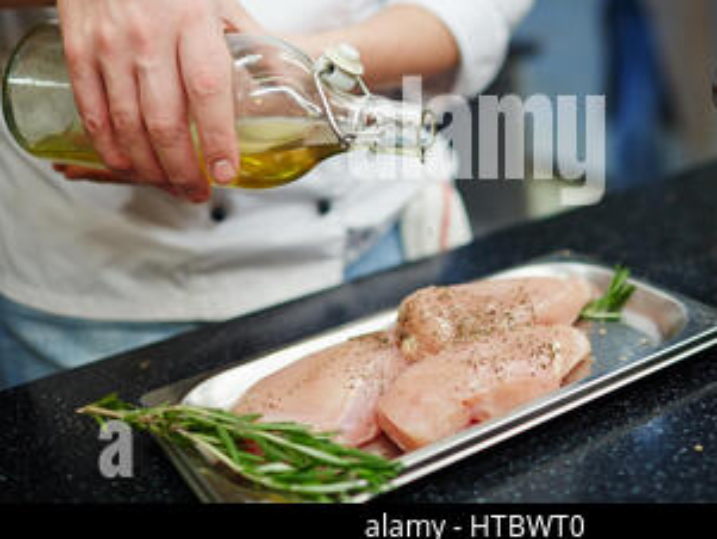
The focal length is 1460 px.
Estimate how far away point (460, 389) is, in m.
0.789
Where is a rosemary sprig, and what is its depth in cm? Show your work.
Location: (260, 449)
Edge pixels: (79, 409), (389, 485)
Size in pixels = sqrt((389 - 79)^2 + (485 - 409)^2) = 319 px
Physical size ≈ 16.2 cm
Depth = focal length * physical size / size in pixels = 1460 * 16.2 / 319 = 74.1 cm
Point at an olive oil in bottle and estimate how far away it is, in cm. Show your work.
Location: (265, 110)
Edge pixels: (3, 96), (432, 125)
Size in pixels = sqrt((432 - 3)^2 + (125 - 96)^2) = 430 px
Physical size ≈ 24.7 cm
Depth = focal length * physical size / size in pixels = 1460 * 24.7 / 430 = 83.9 cm
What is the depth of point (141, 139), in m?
0.809
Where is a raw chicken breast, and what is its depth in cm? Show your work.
Location: (477, 382)
Edge pixels: (379, 423), (587, 337)
Size in pixels = sqrt((587 - 379)^2 + (423 - 337)^2) = 225 px
Physical size ≈ 12.2 cm
Depth = focal length * physical size / size in pixels = 1460 * 12.2 / 225 = 79.2 cm
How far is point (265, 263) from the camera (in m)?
1.035
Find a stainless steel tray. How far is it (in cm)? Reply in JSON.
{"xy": [608, 370], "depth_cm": 81.6}
